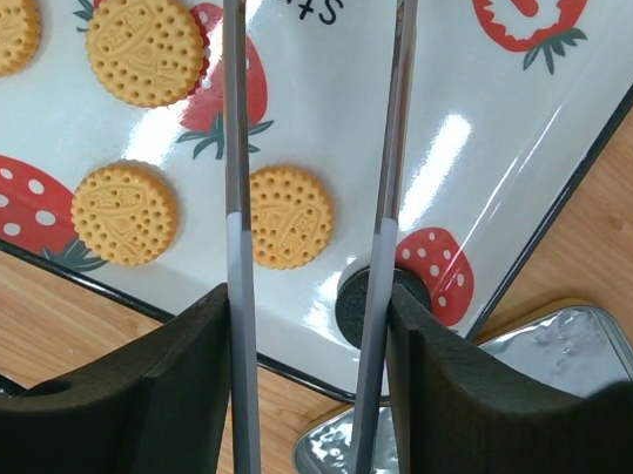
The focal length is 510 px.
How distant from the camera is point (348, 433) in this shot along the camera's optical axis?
279mm

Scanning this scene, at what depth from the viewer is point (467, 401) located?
63 millimetres

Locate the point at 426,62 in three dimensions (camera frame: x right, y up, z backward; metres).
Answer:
(0.047, 0.074, -0.211)

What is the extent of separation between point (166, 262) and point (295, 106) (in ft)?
0.323

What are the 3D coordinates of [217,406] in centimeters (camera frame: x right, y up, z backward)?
(-2.3, -4.0, -12.0)

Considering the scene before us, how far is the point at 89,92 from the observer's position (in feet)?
0.740

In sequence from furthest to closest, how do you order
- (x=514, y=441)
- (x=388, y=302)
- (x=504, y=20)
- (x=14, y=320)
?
(x=14, y=320) → (x=504, y=20) → (x=388, y=302) → (x=514, y=441)

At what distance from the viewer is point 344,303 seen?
242mm

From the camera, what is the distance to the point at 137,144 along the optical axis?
23.3cm

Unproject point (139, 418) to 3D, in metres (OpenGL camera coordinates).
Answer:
(-0.025, -0.026, -0.072)

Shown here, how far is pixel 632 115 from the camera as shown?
0.216 meters

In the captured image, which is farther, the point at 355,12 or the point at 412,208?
the point at 412,208

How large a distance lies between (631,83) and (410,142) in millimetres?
90

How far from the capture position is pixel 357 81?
21.6 centimetres

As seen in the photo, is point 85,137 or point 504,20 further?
point 85,137

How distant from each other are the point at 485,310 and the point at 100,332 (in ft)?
0.653

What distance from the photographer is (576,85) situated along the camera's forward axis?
0.684 ft

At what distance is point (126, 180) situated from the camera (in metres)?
0.228

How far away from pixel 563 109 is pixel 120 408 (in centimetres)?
21.1

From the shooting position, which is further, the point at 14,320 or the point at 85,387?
the point at 14,320

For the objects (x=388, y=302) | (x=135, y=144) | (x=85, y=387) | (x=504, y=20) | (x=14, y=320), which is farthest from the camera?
(x=14, y=320)

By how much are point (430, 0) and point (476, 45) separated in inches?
1.04

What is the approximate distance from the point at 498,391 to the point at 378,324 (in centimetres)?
6.0
